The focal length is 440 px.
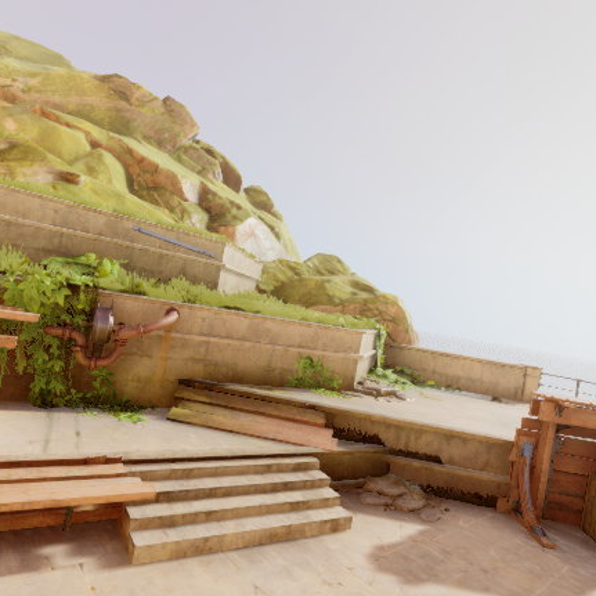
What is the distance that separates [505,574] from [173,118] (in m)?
20.7

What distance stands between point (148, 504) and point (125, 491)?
612 millimetres

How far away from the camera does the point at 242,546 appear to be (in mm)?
5239

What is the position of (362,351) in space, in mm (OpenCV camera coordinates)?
(1527, 1292, 10595)

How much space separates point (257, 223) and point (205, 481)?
14.6 metres

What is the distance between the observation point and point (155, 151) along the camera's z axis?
18596 mm

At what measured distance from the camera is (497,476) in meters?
7.92

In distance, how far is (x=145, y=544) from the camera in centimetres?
460

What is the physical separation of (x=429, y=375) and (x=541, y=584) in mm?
8286

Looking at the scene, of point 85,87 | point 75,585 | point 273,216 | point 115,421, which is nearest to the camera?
point 75,585

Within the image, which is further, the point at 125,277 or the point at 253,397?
the point at 125,277

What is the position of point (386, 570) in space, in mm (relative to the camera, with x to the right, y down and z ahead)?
(1048, 3262, 5325)

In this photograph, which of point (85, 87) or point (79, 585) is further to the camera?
point (85, 87)

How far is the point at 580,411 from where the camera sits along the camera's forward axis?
7550mm

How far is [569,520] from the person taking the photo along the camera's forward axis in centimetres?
786

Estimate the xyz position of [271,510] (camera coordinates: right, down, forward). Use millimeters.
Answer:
(-355, 2796, 5786)

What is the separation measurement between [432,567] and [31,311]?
676 centimetres

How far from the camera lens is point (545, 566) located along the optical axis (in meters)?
6.17

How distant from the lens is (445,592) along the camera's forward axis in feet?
16.7

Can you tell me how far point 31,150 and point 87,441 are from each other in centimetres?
914

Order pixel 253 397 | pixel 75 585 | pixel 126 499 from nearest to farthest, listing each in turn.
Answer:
pixel 75 585 < pixel 126 499 < pixel 253 397

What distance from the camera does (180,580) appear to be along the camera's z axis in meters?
4.44

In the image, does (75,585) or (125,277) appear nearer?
(75,585)
